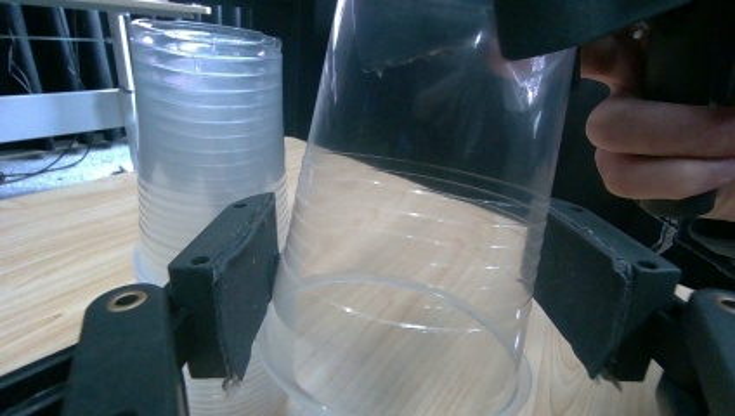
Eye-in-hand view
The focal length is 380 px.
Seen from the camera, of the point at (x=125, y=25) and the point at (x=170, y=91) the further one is the point at (x=125, y=25).
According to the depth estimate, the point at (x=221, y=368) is seven centimetres from the camera.
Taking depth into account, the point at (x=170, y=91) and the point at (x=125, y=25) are one hundred sixty-two centimetres apart.
